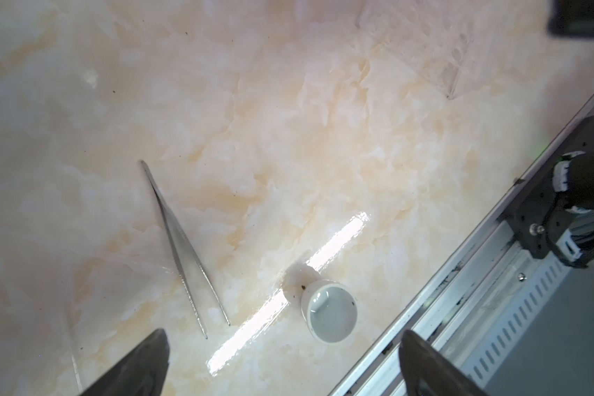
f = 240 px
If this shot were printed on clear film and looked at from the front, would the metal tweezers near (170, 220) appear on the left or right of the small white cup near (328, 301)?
left
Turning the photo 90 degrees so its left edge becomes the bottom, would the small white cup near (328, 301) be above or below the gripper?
above
